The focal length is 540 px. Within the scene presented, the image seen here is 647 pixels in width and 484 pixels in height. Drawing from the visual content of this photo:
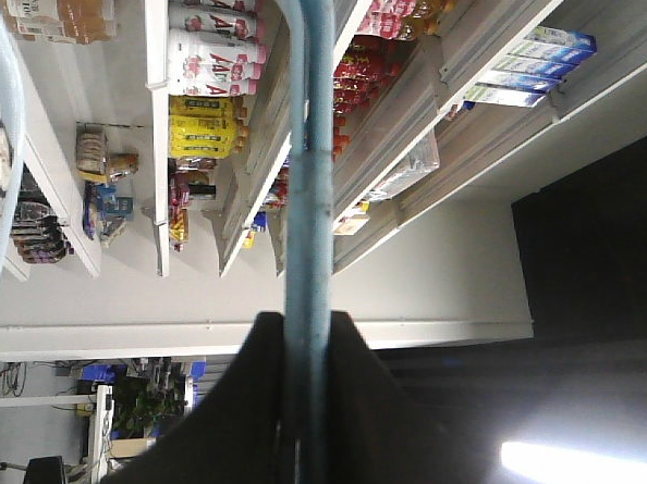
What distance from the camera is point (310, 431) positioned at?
97mm

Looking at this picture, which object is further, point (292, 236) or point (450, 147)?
point (450, 147)

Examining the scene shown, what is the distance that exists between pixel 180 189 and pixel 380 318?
4.769 ft

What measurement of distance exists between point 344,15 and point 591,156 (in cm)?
229.9

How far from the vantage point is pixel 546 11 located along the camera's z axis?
2.763ft

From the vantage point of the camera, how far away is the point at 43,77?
128.1cm

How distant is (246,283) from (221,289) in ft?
0.441

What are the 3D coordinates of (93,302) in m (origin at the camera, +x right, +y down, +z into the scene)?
(-1.110, 0.293, 2.598)

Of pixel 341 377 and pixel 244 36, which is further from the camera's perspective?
pixel 244 36

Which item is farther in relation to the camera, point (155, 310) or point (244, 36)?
point (155, 310)

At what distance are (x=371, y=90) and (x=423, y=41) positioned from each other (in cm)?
24.5

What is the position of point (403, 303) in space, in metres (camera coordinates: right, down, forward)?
(0.446, 0.345, 3.048)

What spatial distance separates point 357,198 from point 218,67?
0.672 m

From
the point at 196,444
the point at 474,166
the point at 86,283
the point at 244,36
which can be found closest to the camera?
the point at 196,444

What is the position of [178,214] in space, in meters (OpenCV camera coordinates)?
(-0.551, -0.103, 2.026)

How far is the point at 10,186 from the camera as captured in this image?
227 millimetres

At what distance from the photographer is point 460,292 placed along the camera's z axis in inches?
124.61

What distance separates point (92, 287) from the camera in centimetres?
261.3

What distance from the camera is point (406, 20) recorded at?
1.048 m

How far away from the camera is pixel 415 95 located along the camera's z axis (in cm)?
124.7

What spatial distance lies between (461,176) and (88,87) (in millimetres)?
1134

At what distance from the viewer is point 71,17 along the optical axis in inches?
37.67

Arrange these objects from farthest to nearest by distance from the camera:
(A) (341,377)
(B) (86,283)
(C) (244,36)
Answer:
(B) (86,283), (C) (244,36), (A) (341,377)
